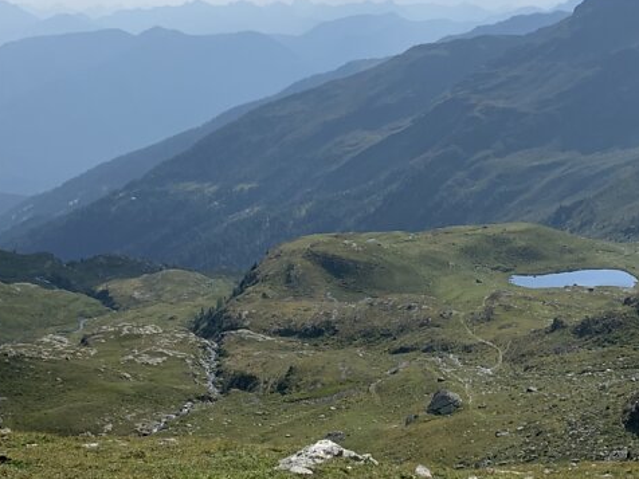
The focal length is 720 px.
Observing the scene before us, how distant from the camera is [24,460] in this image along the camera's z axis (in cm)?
2756

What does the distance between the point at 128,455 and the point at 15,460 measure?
3689 millimetres

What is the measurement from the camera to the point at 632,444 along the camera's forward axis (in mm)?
53811

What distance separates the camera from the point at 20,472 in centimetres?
2560

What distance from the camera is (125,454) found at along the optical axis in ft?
96.0

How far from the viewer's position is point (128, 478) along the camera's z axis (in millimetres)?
24290

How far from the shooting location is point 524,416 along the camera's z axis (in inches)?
2938

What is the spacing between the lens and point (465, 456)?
63.9 m

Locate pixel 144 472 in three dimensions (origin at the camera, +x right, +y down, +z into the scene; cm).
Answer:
(-543, 753, 2510)

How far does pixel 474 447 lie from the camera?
65924mm

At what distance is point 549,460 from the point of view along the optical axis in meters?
55.2

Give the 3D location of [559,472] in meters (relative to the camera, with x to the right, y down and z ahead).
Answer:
(11.03, 10.66, 32.29)

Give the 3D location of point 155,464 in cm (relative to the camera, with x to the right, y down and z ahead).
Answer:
(-539, 769, 2650)
